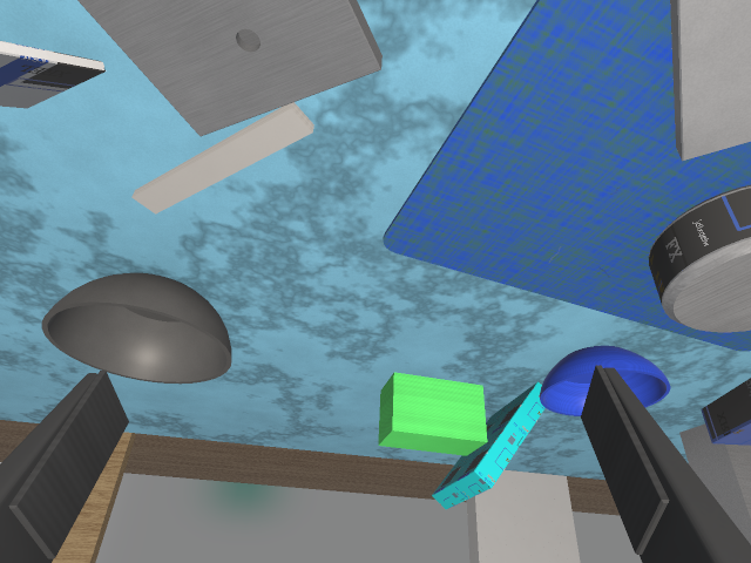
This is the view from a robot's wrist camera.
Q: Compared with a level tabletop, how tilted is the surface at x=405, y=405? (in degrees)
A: 90°
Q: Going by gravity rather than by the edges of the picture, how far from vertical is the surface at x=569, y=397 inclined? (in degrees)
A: 33°
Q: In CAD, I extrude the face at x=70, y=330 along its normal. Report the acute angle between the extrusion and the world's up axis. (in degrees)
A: 68°
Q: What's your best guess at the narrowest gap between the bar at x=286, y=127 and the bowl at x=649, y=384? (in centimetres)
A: 24 cm
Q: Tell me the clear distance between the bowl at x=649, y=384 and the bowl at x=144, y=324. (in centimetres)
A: 22 cm
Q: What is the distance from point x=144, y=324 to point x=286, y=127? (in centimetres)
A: 21 cm
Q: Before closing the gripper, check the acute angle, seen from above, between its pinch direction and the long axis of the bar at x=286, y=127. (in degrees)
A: 31°
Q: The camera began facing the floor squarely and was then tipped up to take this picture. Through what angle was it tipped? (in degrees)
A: 56°
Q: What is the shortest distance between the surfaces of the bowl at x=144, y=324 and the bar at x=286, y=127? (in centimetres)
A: 5 cm
